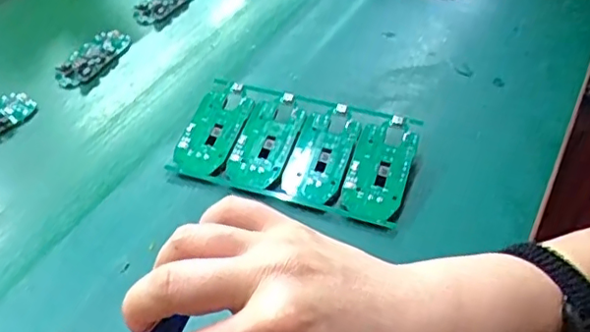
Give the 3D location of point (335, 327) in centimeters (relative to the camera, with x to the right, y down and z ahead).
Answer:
(1.5, 5.8, 21.0)

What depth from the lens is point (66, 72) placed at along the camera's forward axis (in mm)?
571

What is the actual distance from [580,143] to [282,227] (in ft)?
3.139

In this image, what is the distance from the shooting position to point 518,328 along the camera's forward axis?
255mm

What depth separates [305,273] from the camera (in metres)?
0.220

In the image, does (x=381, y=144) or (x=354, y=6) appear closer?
(x=381, y=144)

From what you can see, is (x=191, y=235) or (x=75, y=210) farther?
(x=75, y=210)

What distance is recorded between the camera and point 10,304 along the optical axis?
1.272 feet

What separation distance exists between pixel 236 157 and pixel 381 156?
117 millimetres

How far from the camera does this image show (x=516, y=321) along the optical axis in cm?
25.6

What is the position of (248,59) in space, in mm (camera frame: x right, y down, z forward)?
(-48, -108, 591)

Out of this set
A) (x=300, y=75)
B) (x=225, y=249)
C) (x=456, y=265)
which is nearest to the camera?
(x=225, y=249)

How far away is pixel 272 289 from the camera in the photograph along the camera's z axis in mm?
212

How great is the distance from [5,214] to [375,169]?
298mm

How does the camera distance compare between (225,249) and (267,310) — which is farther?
(225,249)

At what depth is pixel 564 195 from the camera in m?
1.149

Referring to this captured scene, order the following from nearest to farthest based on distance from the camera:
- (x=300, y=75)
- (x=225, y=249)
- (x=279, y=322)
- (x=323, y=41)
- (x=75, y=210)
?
1. (x=279, y=322)
2. (x=225, y=249)
3. (x=75, y=210)
4. (x=300, y=75)
5. (x=323, y=41)

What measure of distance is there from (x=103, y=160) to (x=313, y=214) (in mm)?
193

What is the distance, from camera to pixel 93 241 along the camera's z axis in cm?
43.1

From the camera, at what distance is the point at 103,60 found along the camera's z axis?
23.19 inches

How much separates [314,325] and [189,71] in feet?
1.417

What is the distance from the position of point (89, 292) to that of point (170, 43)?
32.4cm

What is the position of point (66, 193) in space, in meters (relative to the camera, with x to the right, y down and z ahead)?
(-0.192, 0.023, 0.477)
